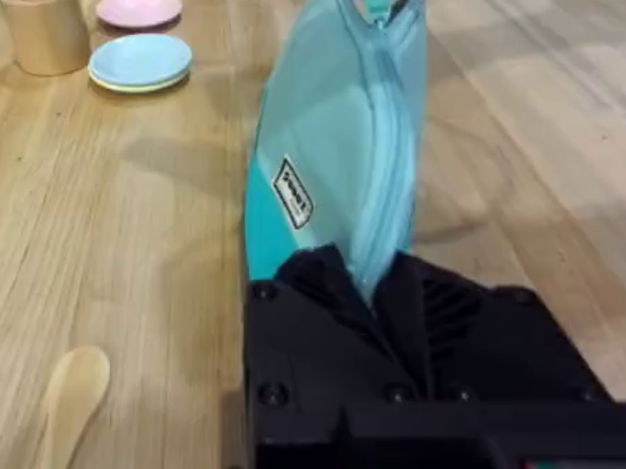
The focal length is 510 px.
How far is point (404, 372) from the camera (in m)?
0.13
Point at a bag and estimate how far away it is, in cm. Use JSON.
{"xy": [331, 181], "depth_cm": 19.1}
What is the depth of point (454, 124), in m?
0.36
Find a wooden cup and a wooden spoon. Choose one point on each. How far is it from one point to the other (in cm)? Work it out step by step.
Wooden cup: pixel (46, 24), depth ≈ 37.6 cm
Wooden spoon: pixel (81, 376), depth ≈ 21.4 cm
Difference in the image plane ≈ 22.6 cm
Depth difference = 37.6 - 21.4 = 16.2 cm
Total distance = sqrt(difference in the image plane^2 + depth difference^2) = sqrt(22.6^2 + 16.2^2) = 27.8 cm
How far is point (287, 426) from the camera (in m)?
0.12
